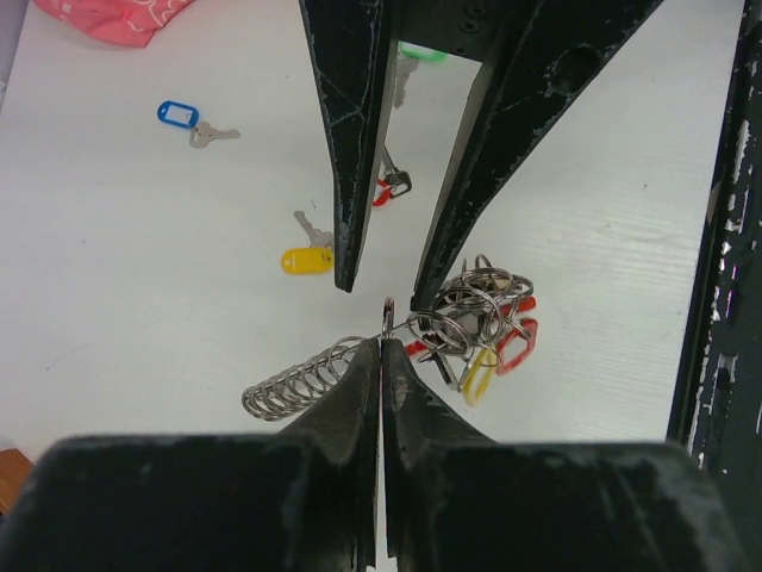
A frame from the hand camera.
After swapping the yellow tag at (x=300, y=261) with the blue-tagged key at (x=175, y=113), is the yellow tag at (x=300, y=261) on the left or right side of the blue-tagged key at (x=175, y=113), as seen by the camera? -> Left.
If the camera were pointing due north, would the yellow tag at (x=300, y=261) be west or east of the blue-tagged key at (x=175, y=113)? -> East.
